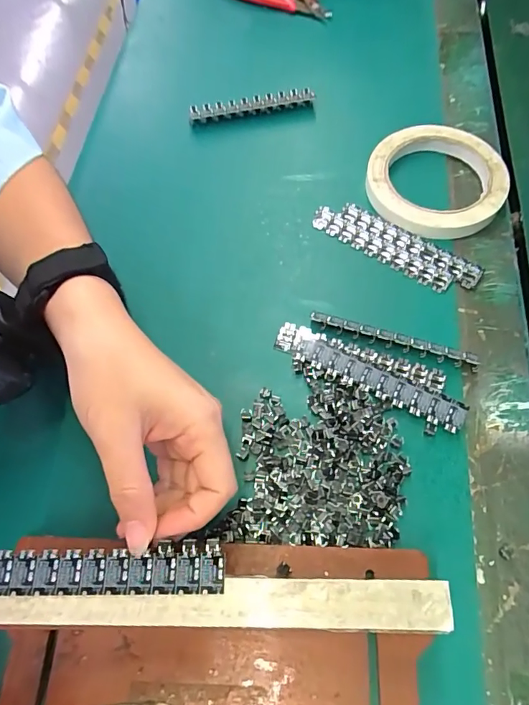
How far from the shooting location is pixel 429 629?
0.186 m

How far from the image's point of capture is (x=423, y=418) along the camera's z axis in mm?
265

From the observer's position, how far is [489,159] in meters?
0.351

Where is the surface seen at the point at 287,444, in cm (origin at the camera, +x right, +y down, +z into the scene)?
(1.4, 5.5, 26.3)

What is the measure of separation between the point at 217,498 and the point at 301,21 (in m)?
0.504

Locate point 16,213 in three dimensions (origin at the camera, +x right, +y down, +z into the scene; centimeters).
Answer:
(-14.9, -8.3, 28.2)

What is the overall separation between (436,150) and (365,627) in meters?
0.352

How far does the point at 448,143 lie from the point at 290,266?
0.168 meters

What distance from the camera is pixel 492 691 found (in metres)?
0.205

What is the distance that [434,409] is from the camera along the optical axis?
265mm

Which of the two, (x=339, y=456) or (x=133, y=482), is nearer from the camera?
(x=133, y=482)

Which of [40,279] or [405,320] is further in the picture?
[405,320]

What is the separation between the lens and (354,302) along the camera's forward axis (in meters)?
0.313

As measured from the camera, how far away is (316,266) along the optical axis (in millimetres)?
328

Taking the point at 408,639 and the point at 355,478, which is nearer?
the point at 408,639

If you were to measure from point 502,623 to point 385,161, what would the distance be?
31.5cm

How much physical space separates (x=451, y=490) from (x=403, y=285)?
143mm

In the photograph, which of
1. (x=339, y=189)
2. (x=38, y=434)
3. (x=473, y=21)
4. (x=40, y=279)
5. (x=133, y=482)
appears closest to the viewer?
(x=133, y=482)

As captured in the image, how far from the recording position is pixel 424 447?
26.0 centimetres

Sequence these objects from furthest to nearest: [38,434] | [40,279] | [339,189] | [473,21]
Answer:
[473,21] > [339,189] > [38,434] > [40,279]

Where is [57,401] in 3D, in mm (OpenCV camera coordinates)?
(-127, 31, 278)

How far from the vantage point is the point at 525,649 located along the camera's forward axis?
21.3cm

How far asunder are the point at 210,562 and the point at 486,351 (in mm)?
215
